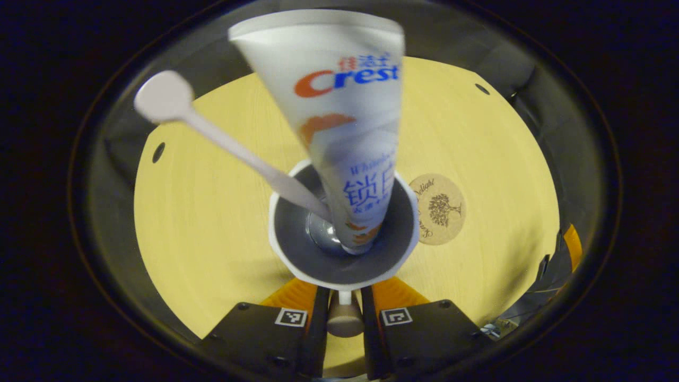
[request] Is the distance from the camera to the point at (274,276) smaller than the distance from the camera to the point at (247,119)?
[1] Yes [2] No
[reply] 1
[request] How much greater is the camera distance to the point at (414,102) than to the point at (240,276)?
[1] 63 mm [2] 18 mm [3] 33 mm
[reply] 1
[request] camera to the point at (466,222) distance pls
[1] 156 mm [2] 290 mm
[reply] 1
[request] What's the range from the camera to the point at (434,257)?
[1] 297 mm [2] 148 mm
[reply] 2
[request] how far apart the point at (434,257) and the point at (222,253)
[1] 227 mm [2] 476 mm
[reply] 1
[request] Give me the depth of the point at (222,253).
[1] 140 mm [2] 64 mm
[reply] 1
